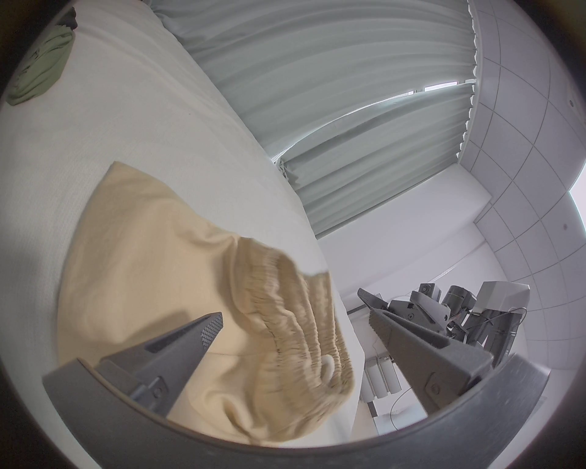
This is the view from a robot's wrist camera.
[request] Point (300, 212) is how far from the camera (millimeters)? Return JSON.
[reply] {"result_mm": 1114}
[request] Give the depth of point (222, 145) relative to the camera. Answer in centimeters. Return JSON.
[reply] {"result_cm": 35.7}
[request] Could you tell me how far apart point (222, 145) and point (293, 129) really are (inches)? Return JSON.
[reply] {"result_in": 33.5}
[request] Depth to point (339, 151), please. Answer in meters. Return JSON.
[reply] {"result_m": 1.208}
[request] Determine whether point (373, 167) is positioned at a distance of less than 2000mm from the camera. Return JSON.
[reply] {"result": true}
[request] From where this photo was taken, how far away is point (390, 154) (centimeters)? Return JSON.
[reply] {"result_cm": 134.6}
